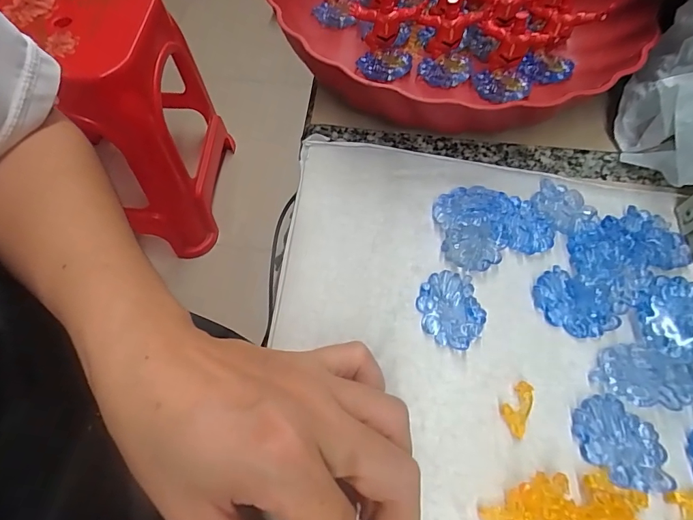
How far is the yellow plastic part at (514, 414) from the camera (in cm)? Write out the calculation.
Edge pixels: (527, 382), (512, 435)
Real size ≈ 2.4 cm
Size in the image = √((527 - 512)² + (435 - 382)²) = 55 px
Focal length ≈ 430 px
Depth = focal length × real size / size in the image = 430 × 2.4 / 55 = 18.8 cm
